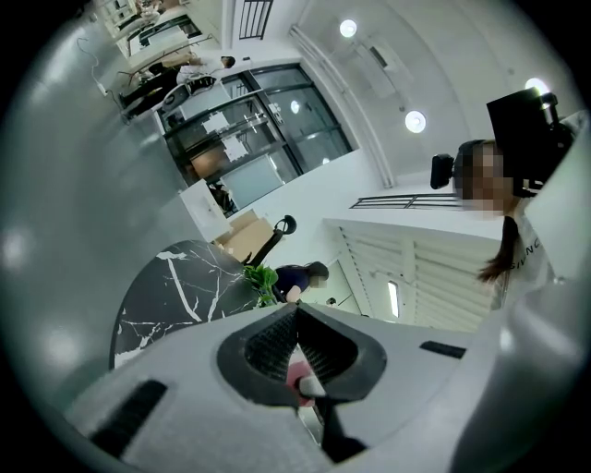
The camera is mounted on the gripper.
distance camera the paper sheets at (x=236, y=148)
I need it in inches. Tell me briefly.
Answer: From the lens, the paper sheets at (x=236, y=148) is about 111.5 in away.
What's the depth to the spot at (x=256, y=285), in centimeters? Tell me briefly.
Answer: The depth of the spot at (x=256, y=285) is 53.3 cm.
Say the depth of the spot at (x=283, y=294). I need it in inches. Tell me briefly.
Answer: Looking through the camera, the spot at (x=283, y=294) is about 40.5 in away.
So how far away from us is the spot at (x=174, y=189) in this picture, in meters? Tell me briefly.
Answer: In this image, the depth of the spot at (x=174, y=189) is roughly 1.848 m.
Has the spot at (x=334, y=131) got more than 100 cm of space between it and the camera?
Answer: Yes
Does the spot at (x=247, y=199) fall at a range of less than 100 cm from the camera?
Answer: No
